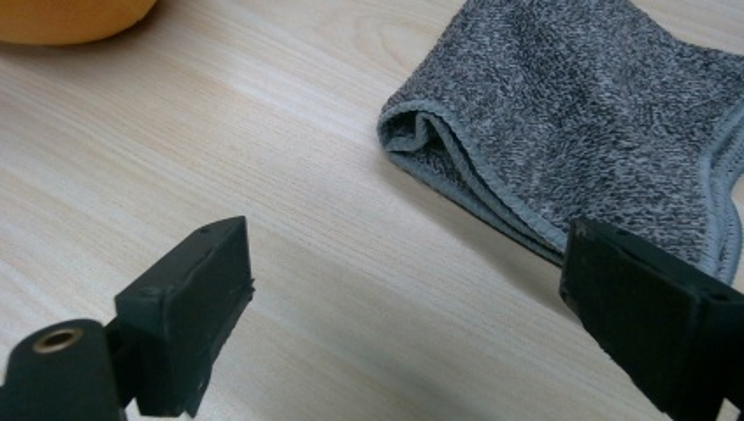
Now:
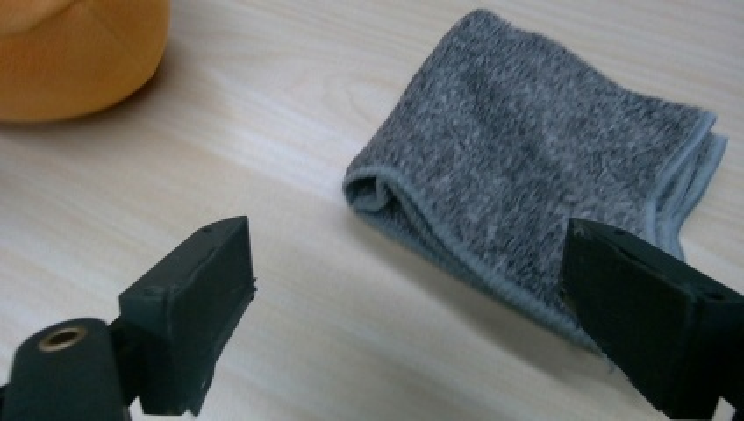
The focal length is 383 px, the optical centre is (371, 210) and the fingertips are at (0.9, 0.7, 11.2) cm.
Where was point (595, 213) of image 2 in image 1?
[651, 160]
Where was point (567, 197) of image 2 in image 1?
[622, 142]
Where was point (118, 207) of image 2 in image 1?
[136, 141]
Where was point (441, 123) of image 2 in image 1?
[483, 65]
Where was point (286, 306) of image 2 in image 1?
[314, 247]
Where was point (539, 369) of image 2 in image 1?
[575, 324]
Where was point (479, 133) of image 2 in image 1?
[523, 78]
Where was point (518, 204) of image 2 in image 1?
[566, 150]
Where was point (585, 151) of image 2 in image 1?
[635, 102]
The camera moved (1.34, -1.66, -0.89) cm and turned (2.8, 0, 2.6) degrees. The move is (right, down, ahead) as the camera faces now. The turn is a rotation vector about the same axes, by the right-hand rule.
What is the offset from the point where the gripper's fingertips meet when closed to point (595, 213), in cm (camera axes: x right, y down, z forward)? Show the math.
In image 1: (651, 160)
Lens distortion: small
With the camera's turn undone = (651, 160) rotated by (-2.8, 0, -2.6) degrees = (647, 166)
Shift in x = 647 - 595 = 52 px
Pixels from centre = 647 - 371 = 276 px
Depth = (focal length * move right - pixels from centre * move ahead) / shift = (383 * 1.34 - 276 * (-0.89)) / 52 = (513.22 - (-245.64)) / 52 = 758.86 / 52 = 14.6 cm
Right of the camera = (x - centre x) * depth / focal length = (595 - 371) * 14.6 / 383 = 8.5 cm
Down from the camera = (y - centre y) * depth / focal length = (213 - 210) * 14.6 / 383 = 0.1 cm
From the fingertips = (right, down, depth) - fingertips = (8.5, 0.1, 14.6) - (0.9, 0.7, 11.2) = (7.6, -0.6, 3.4) cm
Would the fingertips close on that exact spot? no
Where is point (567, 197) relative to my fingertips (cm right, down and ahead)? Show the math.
In image 1: (622, 142)
Lens distortion: small
With the camera's turn undone = (622, 142) rotated by (-2.8, 0, -2.6) degrees = (617, 150)
Shift in x = 617 - 567 = 50 px
Pixels from centre = 617 - 371 = 246 px
Depth = (focal length * move right - pixels from centre * move ahead) / shift = (383 * 1.34 - 246 * (-0.89)) / 50 = (513.22 - (-218.94)) / 50 = 732.16 / 50 = 14.6 cm
Right of the camera = (x - centre x) * depth / focal length = (567 - 371) * 14.6 / 383 = 7.5 cm
Down from the camera = (y - centre y) * depth / focal length = (197 - 210) * 14.6 / 383 = -0.5 cm
From the fingertips = (right, down, depth) - fingertips = (7.5, -0.5, 14.6) - (0.9, 0.7, 11.2) = (6.6, -1.2, 3.4) cm
Would the fingertips close on that exact spot? no
